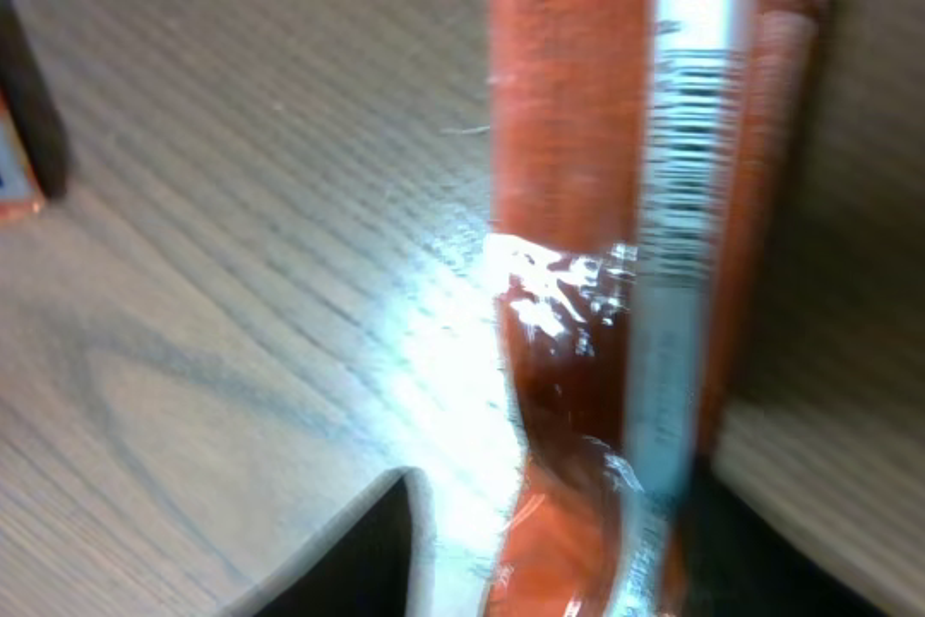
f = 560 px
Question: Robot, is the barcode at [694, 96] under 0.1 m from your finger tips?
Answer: yes

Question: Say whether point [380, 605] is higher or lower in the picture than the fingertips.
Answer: lower

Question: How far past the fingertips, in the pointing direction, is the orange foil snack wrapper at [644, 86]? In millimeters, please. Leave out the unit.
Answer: 10

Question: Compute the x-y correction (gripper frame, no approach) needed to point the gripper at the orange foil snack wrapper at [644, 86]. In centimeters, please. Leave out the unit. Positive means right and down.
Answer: (1.5, -6.7)

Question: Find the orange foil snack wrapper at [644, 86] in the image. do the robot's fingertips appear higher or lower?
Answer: lower

